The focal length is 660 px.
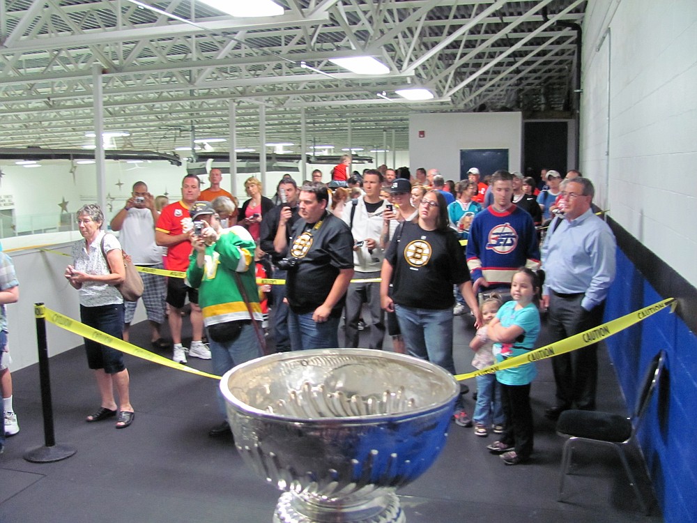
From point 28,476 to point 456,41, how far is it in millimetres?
13434

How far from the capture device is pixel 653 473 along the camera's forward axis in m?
3.37

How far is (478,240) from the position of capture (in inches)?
185

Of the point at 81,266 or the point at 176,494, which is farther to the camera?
the point at 81,266

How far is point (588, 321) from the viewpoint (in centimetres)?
409

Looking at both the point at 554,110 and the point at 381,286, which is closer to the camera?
the point at 381,286

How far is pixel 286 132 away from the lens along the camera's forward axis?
3072cm

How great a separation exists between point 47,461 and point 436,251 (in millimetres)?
2628

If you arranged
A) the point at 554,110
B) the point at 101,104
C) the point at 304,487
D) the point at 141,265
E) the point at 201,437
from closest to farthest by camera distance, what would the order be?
1. the point at 304,487
2. the point at 201,437
3. the point at 141,265
4. the point at 101,104
5. the point at 554,110

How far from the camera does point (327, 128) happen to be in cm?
2919

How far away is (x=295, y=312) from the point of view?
4.18m

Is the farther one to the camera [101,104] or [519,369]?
[101,104]

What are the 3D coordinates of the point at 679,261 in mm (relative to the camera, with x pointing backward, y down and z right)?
(-2861, 2, 1444)

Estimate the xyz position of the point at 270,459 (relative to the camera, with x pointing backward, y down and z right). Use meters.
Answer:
(-1.16, 0.35, -0.14)

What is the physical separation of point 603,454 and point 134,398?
3.31m

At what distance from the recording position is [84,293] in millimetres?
4352

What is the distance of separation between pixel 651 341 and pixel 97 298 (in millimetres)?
3410

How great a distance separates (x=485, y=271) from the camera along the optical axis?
15.2 feet

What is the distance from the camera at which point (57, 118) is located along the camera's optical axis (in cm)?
2156

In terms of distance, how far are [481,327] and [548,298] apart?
23.1 inches

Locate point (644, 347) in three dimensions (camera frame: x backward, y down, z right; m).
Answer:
(-3.91, 0.51, 1.76)

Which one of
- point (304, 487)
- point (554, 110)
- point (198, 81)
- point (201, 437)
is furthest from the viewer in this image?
point (554, 110)

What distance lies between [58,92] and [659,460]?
619 inches
